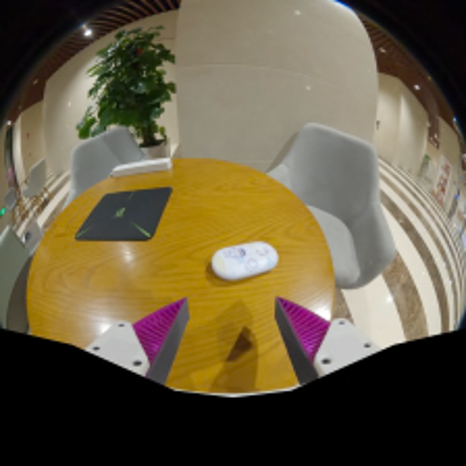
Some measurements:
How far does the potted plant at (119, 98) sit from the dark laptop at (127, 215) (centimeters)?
145.0 centimeters

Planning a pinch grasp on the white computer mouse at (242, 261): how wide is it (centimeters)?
4.9 centimeters

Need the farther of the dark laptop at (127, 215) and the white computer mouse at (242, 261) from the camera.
The dark laptop

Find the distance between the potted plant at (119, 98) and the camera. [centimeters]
97.7 centimeters

